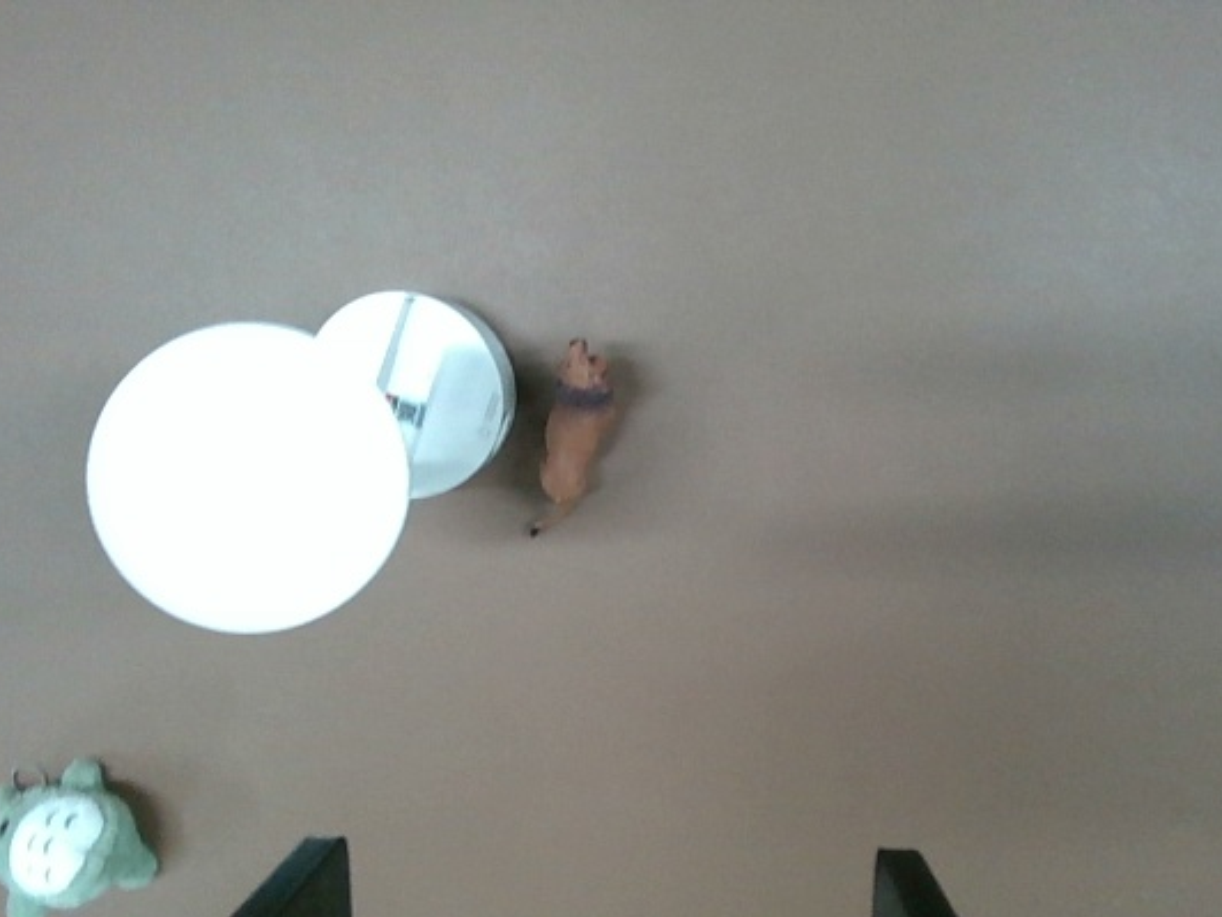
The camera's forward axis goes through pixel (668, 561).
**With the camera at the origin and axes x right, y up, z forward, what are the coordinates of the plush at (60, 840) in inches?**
-15.6, -7.2, 22.7

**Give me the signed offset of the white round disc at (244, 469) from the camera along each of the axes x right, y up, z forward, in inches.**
-6.3, 1.3, 13.1

